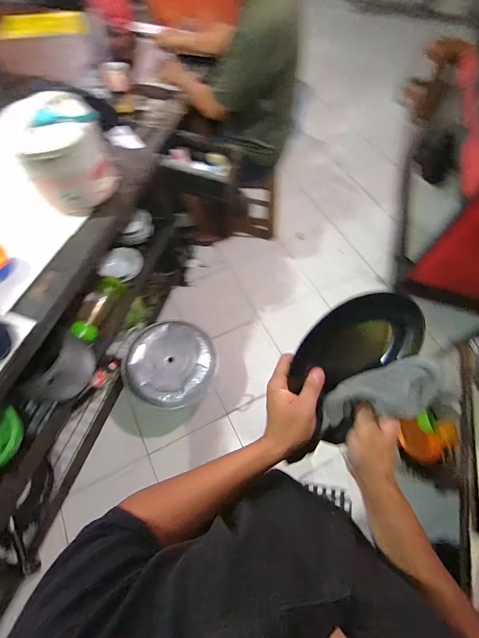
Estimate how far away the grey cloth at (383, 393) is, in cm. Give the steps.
Edge pixels: (322, 404), (444, 382)
Actual size: about 16.1 cm
Size in pixels = sqrt((444 - 322)^2 + (404 - 382)^2) = 124 px
Focal length: about 310 px
Depth = focal length * actual size / size in pixels = 310 * 16.1 / 124 = 40.2 cm
